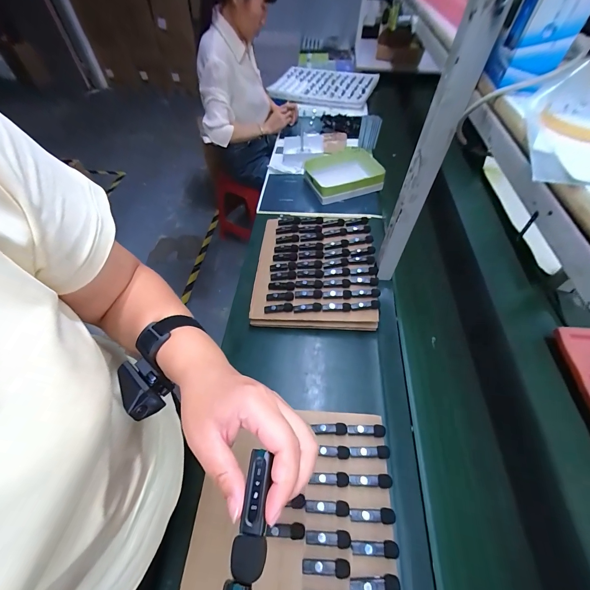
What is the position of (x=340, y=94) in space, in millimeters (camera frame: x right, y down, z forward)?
(223, -993, 1409)

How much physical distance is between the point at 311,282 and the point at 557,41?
0.52 m

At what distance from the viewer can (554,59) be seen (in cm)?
31.7

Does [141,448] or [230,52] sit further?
[230,52]

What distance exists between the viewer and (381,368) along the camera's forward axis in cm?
60.2

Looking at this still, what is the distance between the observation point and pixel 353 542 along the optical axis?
0.40 metres

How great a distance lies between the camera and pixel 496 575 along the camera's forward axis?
0.42m

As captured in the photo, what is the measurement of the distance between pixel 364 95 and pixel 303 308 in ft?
4.09

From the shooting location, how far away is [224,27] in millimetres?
1039

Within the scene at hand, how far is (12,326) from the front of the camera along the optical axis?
0.558 feet

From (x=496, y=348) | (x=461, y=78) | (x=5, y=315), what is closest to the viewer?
(x=5, y=315)

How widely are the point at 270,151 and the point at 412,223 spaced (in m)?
1.11

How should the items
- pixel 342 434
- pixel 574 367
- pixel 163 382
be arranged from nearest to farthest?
pixel 163 382
pixel 342 434
pixel 574 367

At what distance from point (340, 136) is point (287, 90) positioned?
1.886 ft

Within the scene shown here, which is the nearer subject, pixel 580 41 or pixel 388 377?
pixel 580 41

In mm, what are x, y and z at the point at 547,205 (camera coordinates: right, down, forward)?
(232, -82, 261)

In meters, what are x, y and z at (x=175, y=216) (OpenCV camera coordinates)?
(-0.863, -0.566, 2.053)

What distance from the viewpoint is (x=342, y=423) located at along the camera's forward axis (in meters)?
0.50

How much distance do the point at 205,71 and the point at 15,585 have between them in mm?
1409

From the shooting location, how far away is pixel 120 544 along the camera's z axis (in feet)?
0.98

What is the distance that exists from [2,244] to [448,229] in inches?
29.10

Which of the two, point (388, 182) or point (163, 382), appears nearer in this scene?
point (163, 382)

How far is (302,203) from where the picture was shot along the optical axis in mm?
977
